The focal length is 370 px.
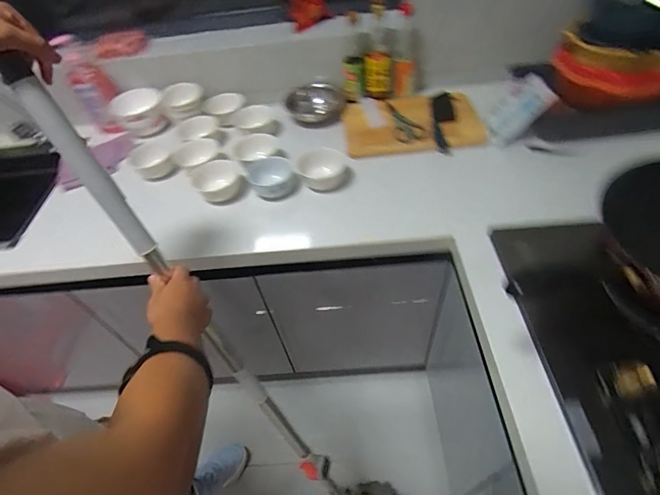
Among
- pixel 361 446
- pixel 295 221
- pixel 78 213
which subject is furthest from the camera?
pixel 361 446

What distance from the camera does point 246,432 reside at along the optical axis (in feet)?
3.93

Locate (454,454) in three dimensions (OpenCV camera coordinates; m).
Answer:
(0.386, 0.639, 1.146)

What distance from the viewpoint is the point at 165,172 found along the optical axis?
2.974 feet

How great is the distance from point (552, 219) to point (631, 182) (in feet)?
0.45

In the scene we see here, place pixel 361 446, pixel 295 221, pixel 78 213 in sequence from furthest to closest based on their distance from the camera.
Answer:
pixel 361 446 → pixel 78 213 → pixel 295 221

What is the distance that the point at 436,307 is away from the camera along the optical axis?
1107 mm

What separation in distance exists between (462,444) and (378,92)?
3.562 ft

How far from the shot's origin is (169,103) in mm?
1033

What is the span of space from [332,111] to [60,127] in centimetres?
70.2

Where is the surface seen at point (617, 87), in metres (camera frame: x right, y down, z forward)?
(0.597, -0.332, 0.769)

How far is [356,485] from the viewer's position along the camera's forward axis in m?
1.11

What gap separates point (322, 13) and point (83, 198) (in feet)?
2.68

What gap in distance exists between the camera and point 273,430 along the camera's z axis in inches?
47.65

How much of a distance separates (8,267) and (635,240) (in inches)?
50.67

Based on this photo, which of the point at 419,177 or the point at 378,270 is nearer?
the point at 419,177

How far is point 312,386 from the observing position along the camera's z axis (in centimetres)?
131.2

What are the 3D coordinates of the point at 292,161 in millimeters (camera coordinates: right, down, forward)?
(-89, -205, 878)

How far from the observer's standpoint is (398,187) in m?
0.91

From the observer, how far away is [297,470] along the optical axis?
1.15 meters

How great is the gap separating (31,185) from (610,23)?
5.021 ft

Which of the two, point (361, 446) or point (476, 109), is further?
point (361, 446)

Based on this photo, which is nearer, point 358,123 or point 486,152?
point 486,152
